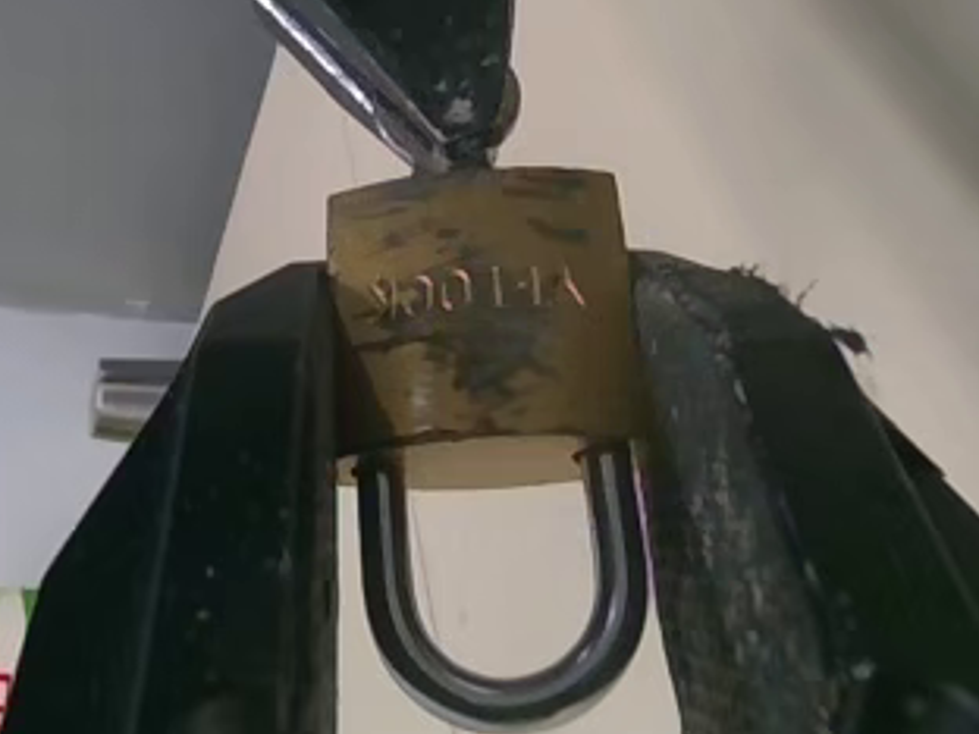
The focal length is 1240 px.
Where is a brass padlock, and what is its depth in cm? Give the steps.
Pixel: (484, 287)
Endpoints: (483, 169), (504, 724)
Apparent size = √((504 − 483)² + (724 − 169)²) = 555 px
Actual size ≈ 4.1 cm
Depth = focal length × actual size ÷ apparent size = 1240 × 4.1 ÷ 555 = 9.2 cm
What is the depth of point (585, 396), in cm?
9.1
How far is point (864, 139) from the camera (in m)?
0.193
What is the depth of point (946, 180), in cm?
17.5
